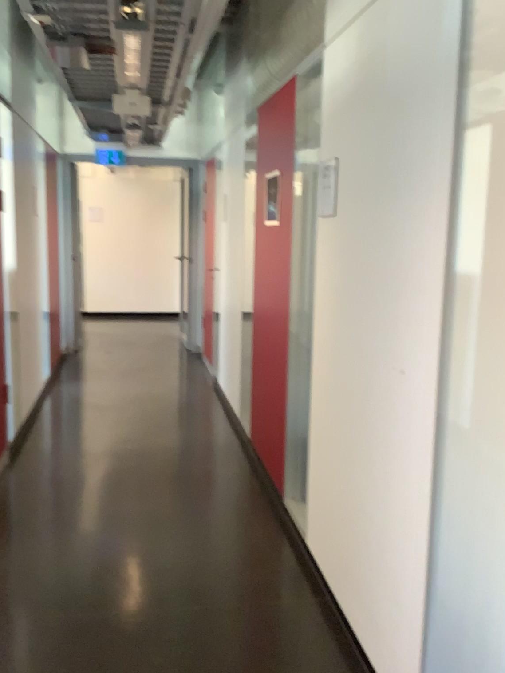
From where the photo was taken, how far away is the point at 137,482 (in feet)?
13.1

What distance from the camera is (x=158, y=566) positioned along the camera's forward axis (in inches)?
119

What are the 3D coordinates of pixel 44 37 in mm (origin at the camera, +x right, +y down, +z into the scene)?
(-981, -1413, 3369)

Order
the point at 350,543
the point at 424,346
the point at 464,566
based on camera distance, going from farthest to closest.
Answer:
the point at 350,543, the point at 424,346, the point at 464,566

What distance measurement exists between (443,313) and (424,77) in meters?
0.61

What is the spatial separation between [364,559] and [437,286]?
1.02m

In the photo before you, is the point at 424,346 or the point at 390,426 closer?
the point at 424,346

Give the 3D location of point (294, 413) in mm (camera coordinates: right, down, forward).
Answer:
(192, 351, 3264)

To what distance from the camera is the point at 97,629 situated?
254 cm

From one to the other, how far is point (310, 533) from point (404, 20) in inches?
79.8

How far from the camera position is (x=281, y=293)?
372 centimetres

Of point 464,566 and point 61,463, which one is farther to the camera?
point 61,463

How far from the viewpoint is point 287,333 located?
3.47m

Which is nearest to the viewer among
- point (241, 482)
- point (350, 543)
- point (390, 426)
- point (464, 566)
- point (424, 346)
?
point (464, 566)

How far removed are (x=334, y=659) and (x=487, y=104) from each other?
183 cm

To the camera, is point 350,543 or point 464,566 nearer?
point 464,566

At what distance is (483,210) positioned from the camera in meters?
1.57

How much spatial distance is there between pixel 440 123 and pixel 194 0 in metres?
1.59

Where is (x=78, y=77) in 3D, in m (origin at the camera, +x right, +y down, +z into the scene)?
(-1.04, -1.54, 4.24)

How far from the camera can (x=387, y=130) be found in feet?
6.94

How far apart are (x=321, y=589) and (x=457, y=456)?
1.39 meters

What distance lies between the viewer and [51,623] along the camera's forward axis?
2.58 meters

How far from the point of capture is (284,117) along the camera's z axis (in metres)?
3.70
